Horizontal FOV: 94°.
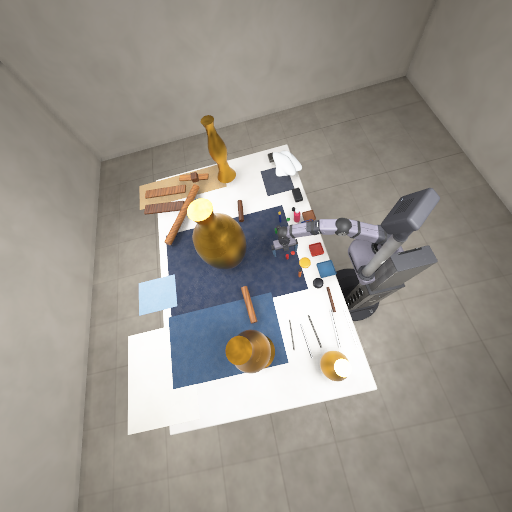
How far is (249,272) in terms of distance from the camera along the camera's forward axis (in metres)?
1.658

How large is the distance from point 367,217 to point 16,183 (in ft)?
10.691

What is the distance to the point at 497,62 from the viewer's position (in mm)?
2077

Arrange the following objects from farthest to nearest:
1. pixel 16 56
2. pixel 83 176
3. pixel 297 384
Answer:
pixel 83 176, pixel 16 56, pixel 297 384

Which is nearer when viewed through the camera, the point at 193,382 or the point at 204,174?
the point at 193,382

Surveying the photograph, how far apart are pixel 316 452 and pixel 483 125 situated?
331.9cm

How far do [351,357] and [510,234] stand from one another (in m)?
2.136

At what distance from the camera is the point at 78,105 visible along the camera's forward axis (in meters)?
2.664

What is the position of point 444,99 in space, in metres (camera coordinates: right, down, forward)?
(2.115, -1.756, 2.675)

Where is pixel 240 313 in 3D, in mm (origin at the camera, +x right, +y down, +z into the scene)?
(-101, 376, 1560)

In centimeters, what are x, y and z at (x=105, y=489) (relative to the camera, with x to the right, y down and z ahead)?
(-120.3, 186.7, 190.6)

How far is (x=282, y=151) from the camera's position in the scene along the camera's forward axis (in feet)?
6.451

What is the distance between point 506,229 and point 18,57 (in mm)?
4808

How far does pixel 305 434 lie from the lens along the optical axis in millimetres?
1858

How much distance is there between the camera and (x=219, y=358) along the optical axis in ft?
4.835

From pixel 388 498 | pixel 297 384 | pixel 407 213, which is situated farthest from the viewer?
pixel 388 498

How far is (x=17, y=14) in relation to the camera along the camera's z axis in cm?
196.8

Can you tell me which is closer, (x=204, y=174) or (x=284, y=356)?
(x=284, y=356)

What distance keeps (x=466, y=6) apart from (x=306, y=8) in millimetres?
1467

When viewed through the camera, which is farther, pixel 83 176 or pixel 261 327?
pixel 83 176

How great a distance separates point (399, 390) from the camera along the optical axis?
1880 mm

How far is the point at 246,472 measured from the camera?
1821 mm

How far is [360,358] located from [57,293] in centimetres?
256.0
